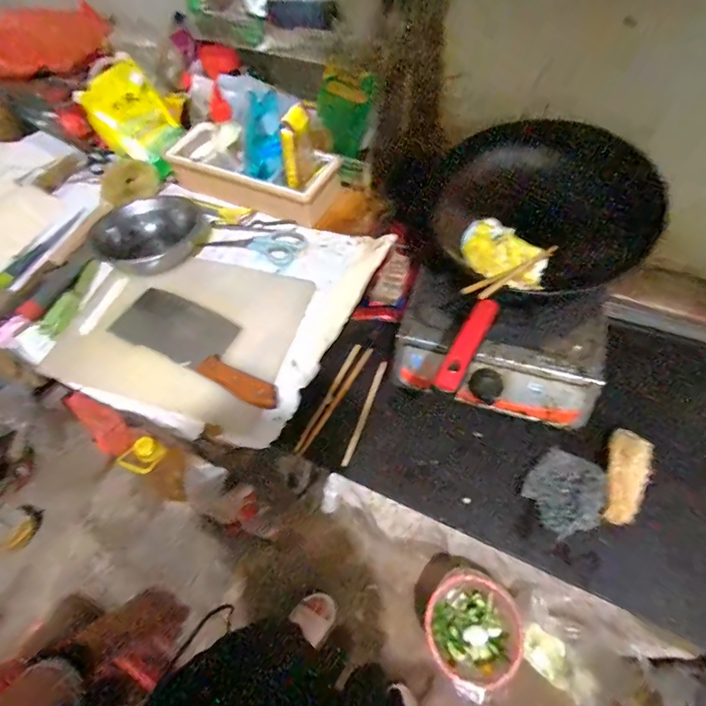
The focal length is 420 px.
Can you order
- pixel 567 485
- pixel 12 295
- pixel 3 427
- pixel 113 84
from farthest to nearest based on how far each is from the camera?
pixel 3 427 > pixel 113 84 > pixel 12 295 > pixel 567 485

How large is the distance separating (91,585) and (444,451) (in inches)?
47.91

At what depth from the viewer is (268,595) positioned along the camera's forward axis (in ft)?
3.871

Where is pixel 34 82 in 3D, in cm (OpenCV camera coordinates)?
(-70.0, -59.3, 91.9)

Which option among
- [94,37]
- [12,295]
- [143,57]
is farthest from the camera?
[94,37]

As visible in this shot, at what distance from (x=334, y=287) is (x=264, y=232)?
0.186 meters

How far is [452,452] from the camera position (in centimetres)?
64.3

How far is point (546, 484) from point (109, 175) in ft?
2.916

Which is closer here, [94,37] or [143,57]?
[143,57]

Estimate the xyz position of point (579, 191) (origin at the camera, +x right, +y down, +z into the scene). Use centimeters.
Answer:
(34.1, -24.3, 64.3)

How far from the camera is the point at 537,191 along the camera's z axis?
679 millimetres

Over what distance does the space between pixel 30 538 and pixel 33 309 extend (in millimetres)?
958

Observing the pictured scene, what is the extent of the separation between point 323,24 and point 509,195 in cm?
40.4

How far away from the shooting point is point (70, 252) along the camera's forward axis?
726mm

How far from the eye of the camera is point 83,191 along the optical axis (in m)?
0.795

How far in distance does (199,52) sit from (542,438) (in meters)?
0.897

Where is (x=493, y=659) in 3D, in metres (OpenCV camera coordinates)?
(0.322, 0.705, 0.985)

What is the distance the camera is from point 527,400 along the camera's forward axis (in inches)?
24.17

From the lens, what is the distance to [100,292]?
670 mm

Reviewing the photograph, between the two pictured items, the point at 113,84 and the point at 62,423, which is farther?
the point at 62,423

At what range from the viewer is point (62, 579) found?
1246 mm

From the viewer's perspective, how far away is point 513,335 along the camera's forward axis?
2.006 ft

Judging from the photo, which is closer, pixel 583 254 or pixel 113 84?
pixel 583 254
